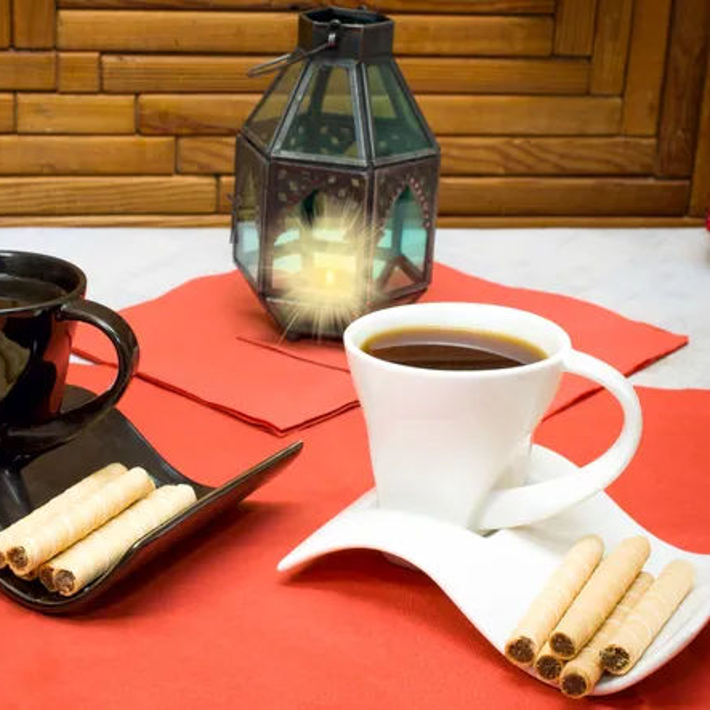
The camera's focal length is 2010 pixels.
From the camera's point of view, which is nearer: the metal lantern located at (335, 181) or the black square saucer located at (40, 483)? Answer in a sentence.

Comparing how far the metal lantern located at (335, 181) and the black square saucer located at (40, 483) are from the camera, the nearer is the black square saucer.

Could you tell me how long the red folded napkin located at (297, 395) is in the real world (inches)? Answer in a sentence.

The estimate for the length of the red folded napkin located at (297, 395) is 12.9 in.

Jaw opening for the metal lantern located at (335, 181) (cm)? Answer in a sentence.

To fit around the metal lantern located at (335, 181), the fingers should spread 10.7 cm.

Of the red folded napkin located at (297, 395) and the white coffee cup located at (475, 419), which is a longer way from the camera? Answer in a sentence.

Measured from the camera, the farther of the red folded napkin located at (297, 395) and the white coffee cup located at (475, 419) is the red folded napkin.

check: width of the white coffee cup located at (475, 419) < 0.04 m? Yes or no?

No.

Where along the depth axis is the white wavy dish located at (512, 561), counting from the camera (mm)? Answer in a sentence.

The z-distance from the camera to the white wavy dish located at (512, 561) is 781 mm.

